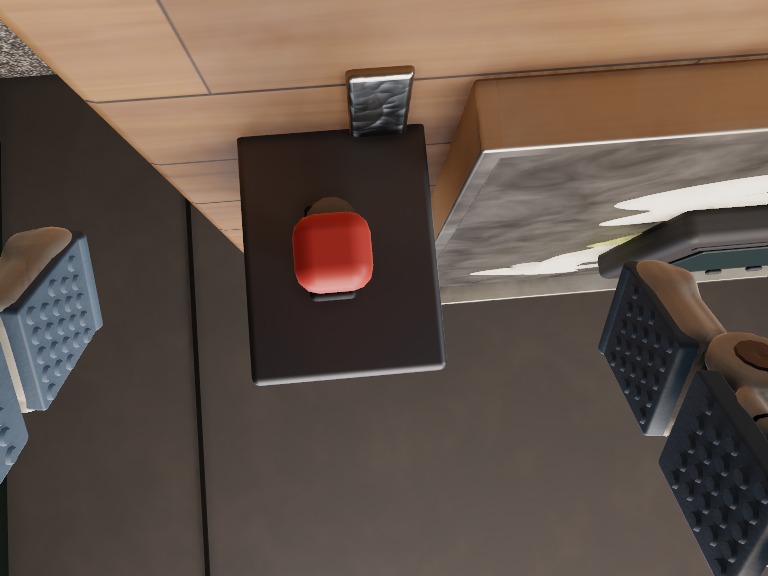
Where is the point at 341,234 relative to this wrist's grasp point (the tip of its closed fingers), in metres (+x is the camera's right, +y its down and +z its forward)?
(-0.009, -0.019, 0.093)

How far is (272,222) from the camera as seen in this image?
34.8 cm

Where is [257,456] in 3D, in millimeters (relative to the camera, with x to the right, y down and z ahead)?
(-306, 408, 1627)

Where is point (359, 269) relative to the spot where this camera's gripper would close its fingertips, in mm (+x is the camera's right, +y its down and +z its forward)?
(-3, -7, 93)

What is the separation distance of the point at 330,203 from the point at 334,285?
3.9 cm

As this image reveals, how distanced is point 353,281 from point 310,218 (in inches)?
1.06

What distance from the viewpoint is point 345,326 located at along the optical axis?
0.34 meters

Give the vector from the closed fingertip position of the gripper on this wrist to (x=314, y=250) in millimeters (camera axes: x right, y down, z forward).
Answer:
(-19, -13, 92)

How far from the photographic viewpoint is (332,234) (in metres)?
0.23

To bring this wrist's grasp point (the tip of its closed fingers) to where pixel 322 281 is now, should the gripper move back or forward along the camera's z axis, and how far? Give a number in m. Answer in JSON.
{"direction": "forward", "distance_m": 0.093}

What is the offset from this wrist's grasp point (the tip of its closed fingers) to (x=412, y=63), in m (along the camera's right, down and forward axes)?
(0.018, -0.096, 0.145)

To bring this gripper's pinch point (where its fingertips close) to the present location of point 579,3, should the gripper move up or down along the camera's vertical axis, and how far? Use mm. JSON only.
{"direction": "up", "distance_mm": 105}

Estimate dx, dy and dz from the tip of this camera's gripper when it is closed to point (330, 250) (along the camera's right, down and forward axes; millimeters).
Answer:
(-13, -13, 92)

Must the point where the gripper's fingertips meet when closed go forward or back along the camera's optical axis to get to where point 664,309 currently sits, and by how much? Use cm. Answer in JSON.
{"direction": "back", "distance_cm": 1.9}

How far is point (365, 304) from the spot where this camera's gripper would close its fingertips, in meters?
0.20

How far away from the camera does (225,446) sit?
162.8 centimetres

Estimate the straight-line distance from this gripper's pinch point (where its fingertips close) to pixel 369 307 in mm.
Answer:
204

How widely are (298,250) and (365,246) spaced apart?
0.92 inches

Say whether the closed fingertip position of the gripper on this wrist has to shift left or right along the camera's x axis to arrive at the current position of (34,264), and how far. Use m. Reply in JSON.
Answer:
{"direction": "left", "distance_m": 0.056}

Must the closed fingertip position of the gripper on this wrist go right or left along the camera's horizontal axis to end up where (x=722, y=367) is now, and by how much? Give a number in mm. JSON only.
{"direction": "right", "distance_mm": 60}
